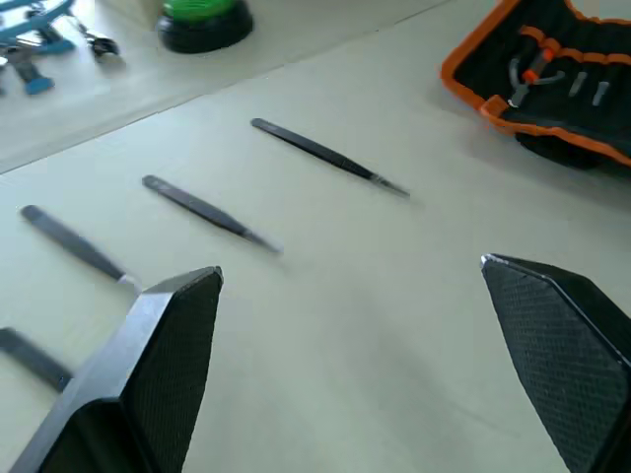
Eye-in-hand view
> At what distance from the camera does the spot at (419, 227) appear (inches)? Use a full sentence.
The camera is separated from the spot at (419, 227) by 7.1 in.
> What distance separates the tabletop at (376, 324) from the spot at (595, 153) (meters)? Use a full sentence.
Measured in 3D, the distance from the tabletop at (376, 324) to the spot at (595, 153) is 0.152 m.
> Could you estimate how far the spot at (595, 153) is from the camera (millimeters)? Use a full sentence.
From the viewpoint of this photo, the spot at (595, 153) is 199 mm away.
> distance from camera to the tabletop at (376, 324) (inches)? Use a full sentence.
Measured from the camera, the tabletop at (376, 324) is 5.9 in away.
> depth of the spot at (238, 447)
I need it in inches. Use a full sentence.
From where the picture was taken, the spot at (238, 447) is about 4.8 in away.
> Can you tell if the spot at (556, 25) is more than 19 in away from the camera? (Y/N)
N
